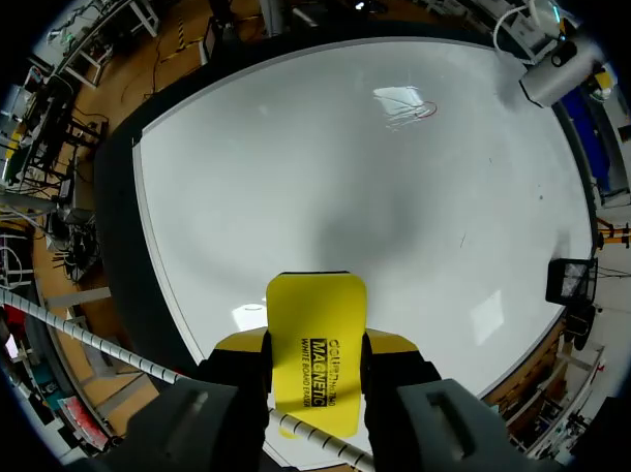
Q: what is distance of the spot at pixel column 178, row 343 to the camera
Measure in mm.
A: 209 mm
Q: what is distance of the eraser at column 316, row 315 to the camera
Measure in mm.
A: 93 mm
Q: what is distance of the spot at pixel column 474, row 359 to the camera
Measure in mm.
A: 201 mm
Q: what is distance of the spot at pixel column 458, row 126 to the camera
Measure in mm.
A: 213 mm
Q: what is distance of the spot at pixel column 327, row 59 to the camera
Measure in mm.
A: 219 mm
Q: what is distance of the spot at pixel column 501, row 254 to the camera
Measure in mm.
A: 206 mm
